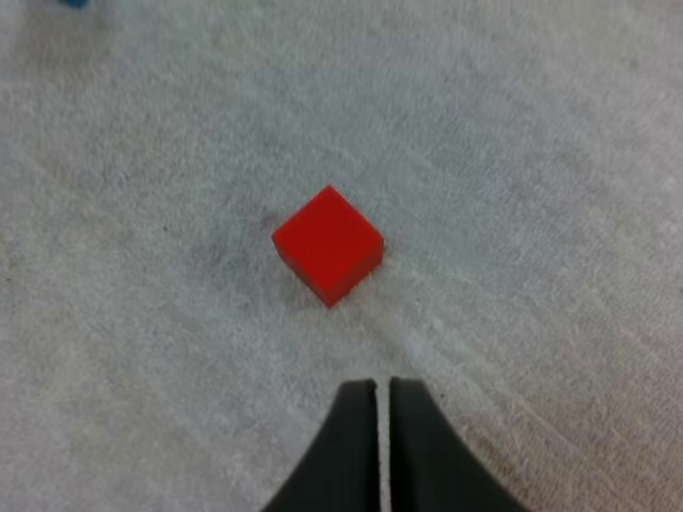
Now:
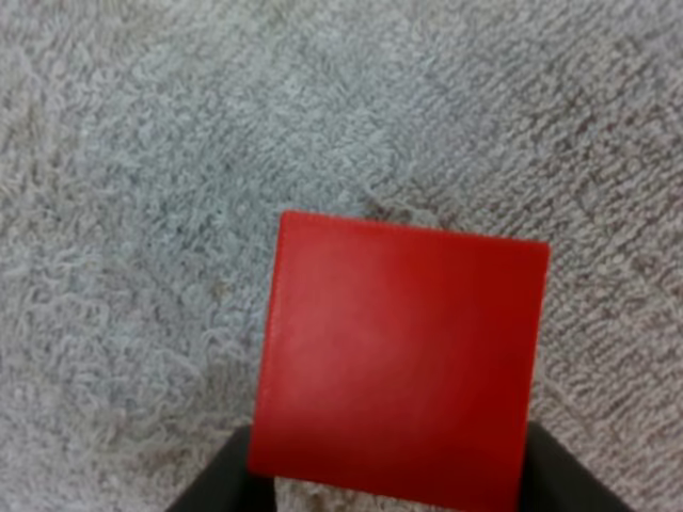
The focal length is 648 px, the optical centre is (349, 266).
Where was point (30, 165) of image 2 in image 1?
[182, 152]
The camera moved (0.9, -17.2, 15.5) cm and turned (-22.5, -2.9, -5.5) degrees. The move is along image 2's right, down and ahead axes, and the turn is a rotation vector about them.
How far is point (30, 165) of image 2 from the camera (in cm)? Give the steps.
Match in image 1: (182, 152)
Lens distortion: small
With the camera's turn undone = (182, 152) rotated by (22.5, 2.9, 5.5) degrees = (219, -160)
Disparity in y = -160 - 165 = -325 px
Pixels from centre = -160 - 266 = -426 px
Depth = (focal length * move down - pixels from centre * move ahead) / disparity = (648 * (-17.2) - (-426) * 15.5) / (-325) = (-11145.6 - (-6603)) / (-325) = -4542.6 / (-325) = 14.0 cm
